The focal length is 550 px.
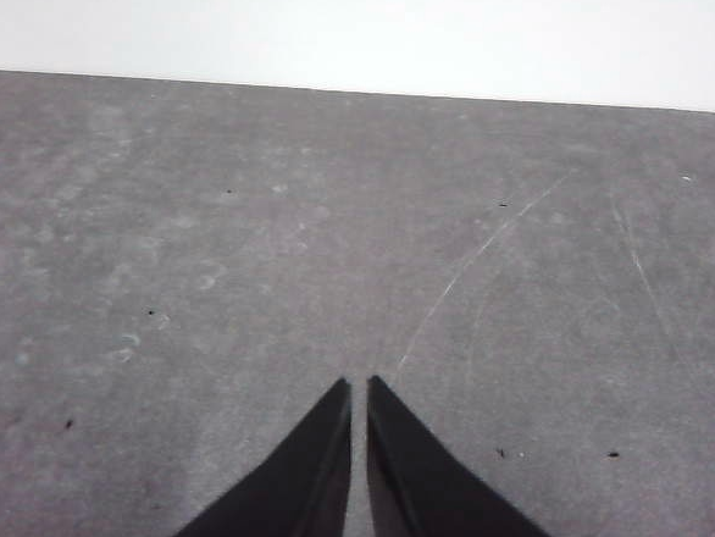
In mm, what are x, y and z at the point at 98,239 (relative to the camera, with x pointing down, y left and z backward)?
(-20, 177, -376)

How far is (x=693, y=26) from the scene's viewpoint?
63.6cm

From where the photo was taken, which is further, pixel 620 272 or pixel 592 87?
pixel 592 87

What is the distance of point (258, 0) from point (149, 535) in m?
0.58

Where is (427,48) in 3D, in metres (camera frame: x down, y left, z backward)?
(-0.262, -0.083, -0.655)

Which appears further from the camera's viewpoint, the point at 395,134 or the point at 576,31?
the point at 576,31

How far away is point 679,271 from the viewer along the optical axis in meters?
0.39

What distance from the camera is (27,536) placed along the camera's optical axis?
20.7 centimetres

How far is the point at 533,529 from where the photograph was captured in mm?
70

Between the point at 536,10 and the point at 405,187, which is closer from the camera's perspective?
the point at 405,187

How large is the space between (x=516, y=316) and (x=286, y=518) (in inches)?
11.28

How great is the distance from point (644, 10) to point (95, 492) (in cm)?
70.6

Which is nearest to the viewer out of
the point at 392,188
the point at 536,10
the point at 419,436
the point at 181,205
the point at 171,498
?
the point at 419,436

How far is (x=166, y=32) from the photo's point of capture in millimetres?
642

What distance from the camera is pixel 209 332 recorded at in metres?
0.31

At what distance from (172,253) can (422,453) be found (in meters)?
0.31

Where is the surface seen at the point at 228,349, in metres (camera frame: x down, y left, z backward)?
(0.044, 0.070, -0.298)

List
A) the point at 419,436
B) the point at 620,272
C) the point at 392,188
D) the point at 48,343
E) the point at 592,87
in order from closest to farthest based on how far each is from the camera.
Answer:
the point at 419,436, the point at 48,343, the point at 620,272, the point at 392,188, the point at 592,87

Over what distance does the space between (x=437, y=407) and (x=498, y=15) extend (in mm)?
524

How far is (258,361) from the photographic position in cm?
29.1

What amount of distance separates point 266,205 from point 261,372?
18.1 centimetres

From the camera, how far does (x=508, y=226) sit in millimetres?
429

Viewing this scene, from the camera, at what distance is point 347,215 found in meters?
0.43
